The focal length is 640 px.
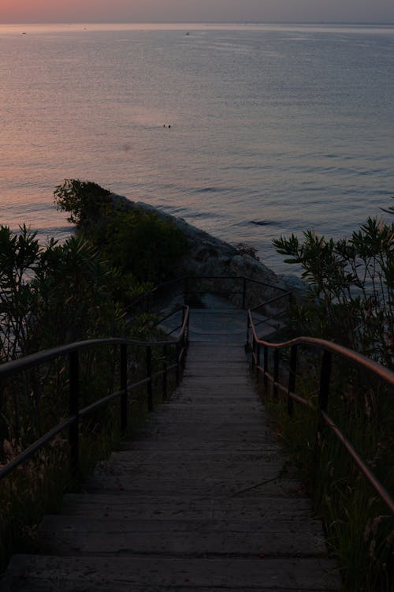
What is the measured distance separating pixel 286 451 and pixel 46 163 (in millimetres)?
50089

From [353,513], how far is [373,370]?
2.36 ft

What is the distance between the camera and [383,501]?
2.76 meters

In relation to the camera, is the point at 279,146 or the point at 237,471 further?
the point at 279,146

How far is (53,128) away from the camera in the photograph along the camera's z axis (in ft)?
234

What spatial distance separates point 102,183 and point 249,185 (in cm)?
1084

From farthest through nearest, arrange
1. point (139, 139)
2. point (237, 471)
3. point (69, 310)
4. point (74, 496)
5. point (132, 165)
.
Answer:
point (139, 139) → point (132, 165) → point (69, 310) → point (237, 471) → point (74, 496)

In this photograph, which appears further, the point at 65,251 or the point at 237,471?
the point at 65,251

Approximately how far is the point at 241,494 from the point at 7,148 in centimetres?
6052

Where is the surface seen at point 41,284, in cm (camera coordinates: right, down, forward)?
(-154, -11, 630)

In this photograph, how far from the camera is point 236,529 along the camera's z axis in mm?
3213

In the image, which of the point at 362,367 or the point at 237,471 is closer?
the point at 362,367

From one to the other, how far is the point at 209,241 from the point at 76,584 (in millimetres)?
17905

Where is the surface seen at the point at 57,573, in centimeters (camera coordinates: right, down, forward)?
(-59, 116, 267)

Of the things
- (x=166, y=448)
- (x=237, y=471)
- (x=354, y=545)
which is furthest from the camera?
(x=166, y=448)

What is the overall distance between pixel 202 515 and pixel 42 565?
3.26 ft

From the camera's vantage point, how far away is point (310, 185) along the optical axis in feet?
157

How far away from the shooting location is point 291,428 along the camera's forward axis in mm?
5016

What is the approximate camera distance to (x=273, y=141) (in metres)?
62.7

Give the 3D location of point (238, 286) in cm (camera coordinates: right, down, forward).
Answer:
(124, -27, 1902)

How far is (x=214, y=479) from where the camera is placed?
4.24 m

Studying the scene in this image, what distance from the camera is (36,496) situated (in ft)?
11.2

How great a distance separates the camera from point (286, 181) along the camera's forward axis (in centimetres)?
4806
